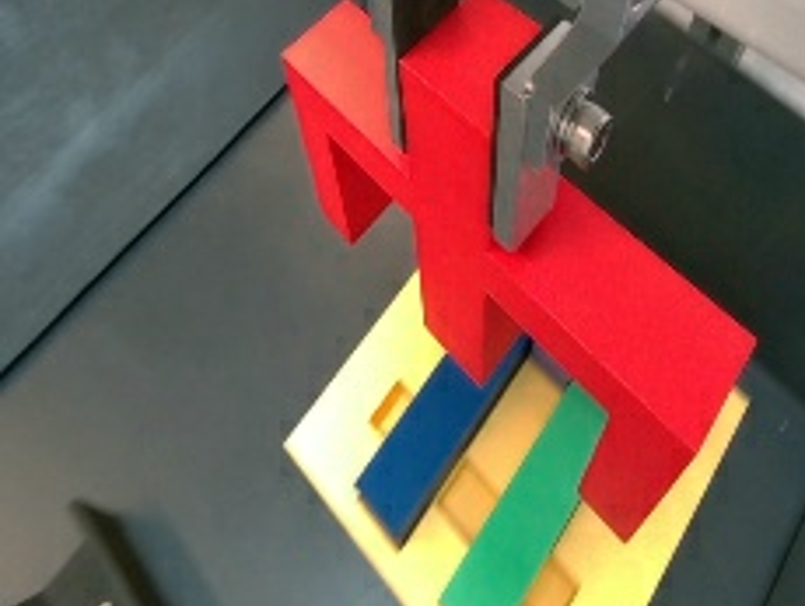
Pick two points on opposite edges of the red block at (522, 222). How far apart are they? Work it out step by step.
Physical size ≈ 15.6 cm
Edges: (334, 13), (709, 430)
Size in pixels = √((709 − 334)² + (430 − 13)²) = 561 px
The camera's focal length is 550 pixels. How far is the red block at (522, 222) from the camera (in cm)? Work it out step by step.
Distance = focal length × physical size ÷ size in pixels = 550 × 15.6 ÷ 561 = 15.3 cm
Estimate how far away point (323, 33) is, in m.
0.192
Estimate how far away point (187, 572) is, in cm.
40.5
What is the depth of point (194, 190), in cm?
52.4
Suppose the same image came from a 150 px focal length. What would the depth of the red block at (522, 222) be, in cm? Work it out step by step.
Distance = focal length × physical size ÷ size in pixels = 150 × 15.6 ÷ 561 = 4.2 cm
